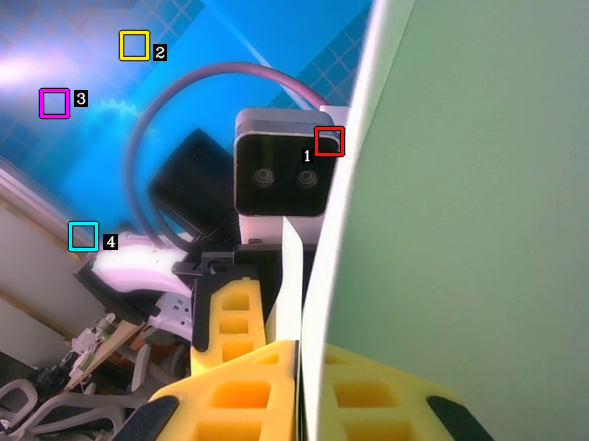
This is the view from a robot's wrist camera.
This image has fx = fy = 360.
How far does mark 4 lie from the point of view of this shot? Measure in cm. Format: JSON {"answer_cm": 73.8}
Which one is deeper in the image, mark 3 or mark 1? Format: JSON {"answer": "mark 3"}
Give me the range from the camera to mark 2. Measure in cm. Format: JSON {"answer_cm": 58.4}
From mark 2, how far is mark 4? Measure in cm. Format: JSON {"answer_cm": 39.5}
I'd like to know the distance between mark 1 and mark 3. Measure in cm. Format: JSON {"answer_cm": 67.9}
